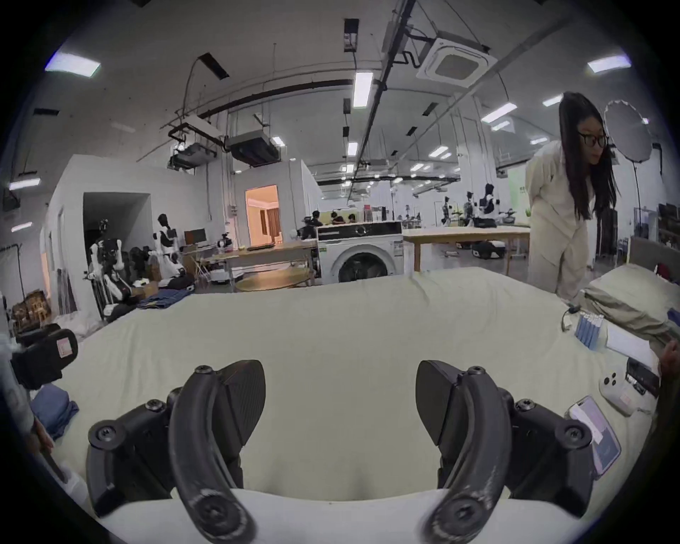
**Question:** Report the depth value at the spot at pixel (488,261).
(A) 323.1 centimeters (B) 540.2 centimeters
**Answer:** (A) 323.1 centimeters

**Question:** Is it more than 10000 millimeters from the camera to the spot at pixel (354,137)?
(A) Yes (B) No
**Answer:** (B) No

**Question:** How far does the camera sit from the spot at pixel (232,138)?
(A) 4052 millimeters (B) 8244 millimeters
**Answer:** (A) 4052 millimeters

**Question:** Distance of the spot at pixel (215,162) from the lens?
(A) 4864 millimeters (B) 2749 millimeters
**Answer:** (A) 4864 millimeters

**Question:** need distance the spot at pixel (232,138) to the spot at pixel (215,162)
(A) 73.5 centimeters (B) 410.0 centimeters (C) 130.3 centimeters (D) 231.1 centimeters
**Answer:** (C) 130.3 centimeters

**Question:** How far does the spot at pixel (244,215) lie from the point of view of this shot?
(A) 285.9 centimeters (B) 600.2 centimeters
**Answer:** (B) 600.2 centimeters

